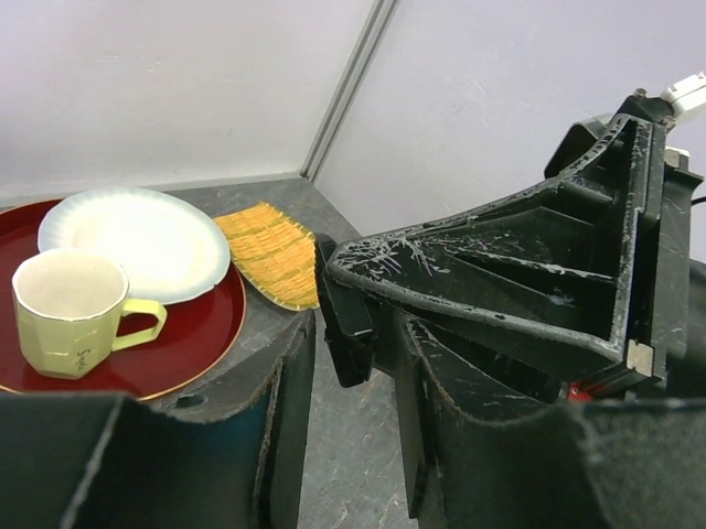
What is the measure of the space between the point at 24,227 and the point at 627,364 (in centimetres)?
61.1

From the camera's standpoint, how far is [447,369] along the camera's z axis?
0.092m

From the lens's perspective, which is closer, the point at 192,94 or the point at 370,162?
the point at 192,94

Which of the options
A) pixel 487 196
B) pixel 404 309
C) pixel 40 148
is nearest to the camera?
pixel 404 309

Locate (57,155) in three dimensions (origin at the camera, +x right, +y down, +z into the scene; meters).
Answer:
(-0.392, -0.144, 0.556)

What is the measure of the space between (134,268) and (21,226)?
13.5cm

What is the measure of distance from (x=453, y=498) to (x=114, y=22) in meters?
0.612

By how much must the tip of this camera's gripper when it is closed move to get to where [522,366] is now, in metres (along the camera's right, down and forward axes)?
(0.065, 0.020, 0.017)

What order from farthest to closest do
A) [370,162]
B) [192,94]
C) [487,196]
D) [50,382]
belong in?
[370,162], [487,196], [192,94], [50,382]

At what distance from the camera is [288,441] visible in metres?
0.088

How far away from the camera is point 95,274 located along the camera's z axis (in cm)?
37.7

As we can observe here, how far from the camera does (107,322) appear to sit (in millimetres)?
368

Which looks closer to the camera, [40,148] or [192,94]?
[40,148]

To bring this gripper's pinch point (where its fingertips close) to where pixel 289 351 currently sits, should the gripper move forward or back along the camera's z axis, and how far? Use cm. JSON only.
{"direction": "back", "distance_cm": 4.5}

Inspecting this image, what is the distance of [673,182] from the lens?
5.88 inches

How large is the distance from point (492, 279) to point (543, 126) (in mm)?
573

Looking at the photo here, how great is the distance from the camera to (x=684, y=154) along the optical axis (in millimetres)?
155

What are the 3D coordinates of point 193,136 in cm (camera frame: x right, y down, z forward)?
(-26.0, -20.5, 67.6)

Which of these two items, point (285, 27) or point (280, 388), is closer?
point (280, 388)

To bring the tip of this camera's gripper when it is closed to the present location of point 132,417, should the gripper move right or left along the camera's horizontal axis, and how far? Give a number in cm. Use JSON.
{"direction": "left", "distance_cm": 1.7}

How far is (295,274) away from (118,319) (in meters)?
0.298

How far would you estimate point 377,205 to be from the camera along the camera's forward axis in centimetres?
83.4

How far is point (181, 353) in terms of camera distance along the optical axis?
48.5 cm

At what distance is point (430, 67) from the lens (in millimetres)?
709

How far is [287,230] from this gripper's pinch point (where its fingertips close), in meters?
0.563

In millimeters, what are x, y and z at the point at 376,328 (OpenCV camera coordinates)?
(6, 20, 139)

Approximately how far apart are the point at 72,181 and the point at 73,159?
3.6 centimetres
